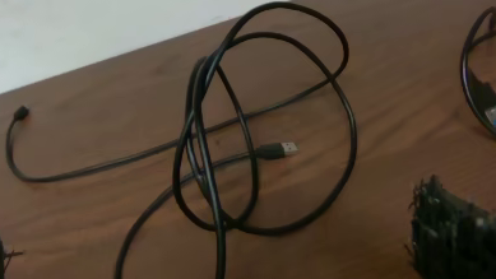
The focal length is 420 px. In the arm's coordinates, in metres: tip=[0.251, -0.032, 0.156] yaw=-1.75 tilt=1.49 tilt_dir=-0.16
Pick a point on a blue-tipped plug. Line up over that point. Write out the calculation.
Blue-tipped plug: pixel (491, 112)
Where the gripper would land: below the picture
Error right in the picture ≈ 0.200 m
Error up in the picture ≈ 0.206 m
Picture right, in the arm's axes = (cos(yaw), sin(yaw)) = (cos(-1.75), sin(-1.75)) = (-0.178, -0.984)
Picture up, in the arm's axes = (-sin(yaw), cos(yaw)) = (0.984, -0.178)
Move = error right × picture right + error up × picture up = 0.200 × (-0.178, -0.984) + 0.206 × (0.984, -0.178) = (0.167, -0.233) m
Goal = tip + move = (0.251, -0.032) + (0.167, -0.233) = (0.418, -0.265) m
Length of the move = √(0.167² + (-0.233)²) = 0.287 m
Lined up before moving (within 0.02 m)? 0.287 ≥ 0.02, so no
